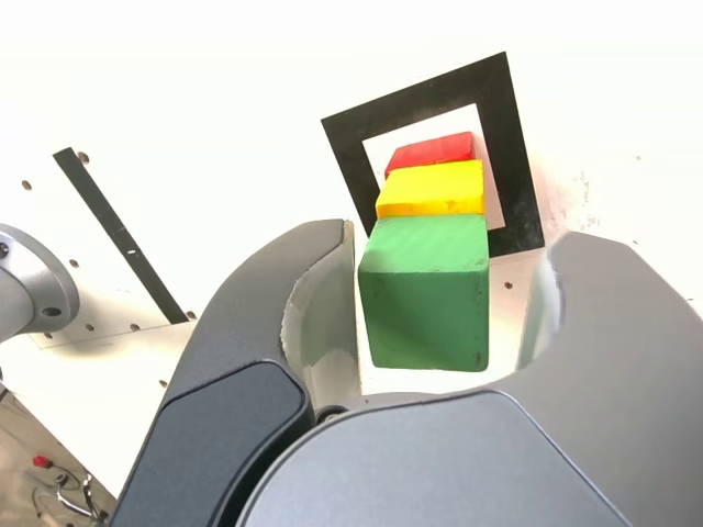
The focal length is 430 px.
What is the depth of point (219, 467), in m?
0.058
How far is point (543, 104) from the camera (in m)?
0.203
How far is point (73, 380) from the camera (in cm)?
43.3
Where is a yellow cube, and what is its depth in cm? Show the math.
Position in the image: (443, 189)
Edge pixels: (381, 191), (482, 186)
Span in pixels = sqrt((482 - 381)**2 + (191 - 186)**2) = 101 px
True span ~ 3.9 cm
Depth = focal length * true span / span in pixels = 430 * 3.9 / 101 = 16.6 cm
